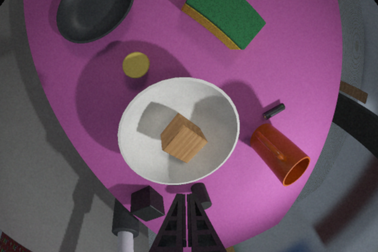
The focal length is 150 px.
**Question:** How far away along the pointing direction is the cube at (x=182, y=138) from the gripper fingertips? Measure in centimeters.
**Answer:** 8.1 cm

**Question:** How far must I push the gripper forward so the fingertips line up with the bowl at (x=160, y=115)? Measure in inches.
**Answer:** 4.7 in

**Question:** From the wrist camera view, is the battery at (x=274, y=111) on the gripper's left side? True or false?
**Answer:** false

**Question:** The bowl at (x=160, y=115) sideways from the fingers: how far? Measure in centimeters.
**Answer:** left: 3.5 cm

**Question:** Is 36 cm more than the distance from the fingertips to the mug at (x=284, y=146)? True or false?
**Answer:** true

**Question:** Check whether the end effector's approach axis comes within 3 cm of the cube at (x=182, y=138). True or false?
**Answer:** true

